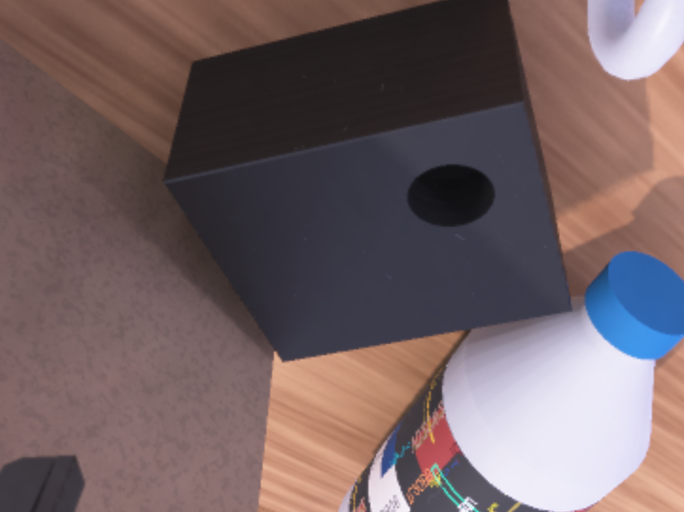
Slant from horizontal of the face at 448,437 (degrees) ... 67
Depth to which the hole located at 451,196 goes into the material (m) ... 0.017
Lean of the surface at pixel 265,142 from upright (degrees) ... 0
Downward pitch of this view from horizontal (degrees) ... 41
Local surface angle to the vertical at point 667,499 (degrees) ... 90
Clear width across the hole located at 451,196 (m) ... 0.021
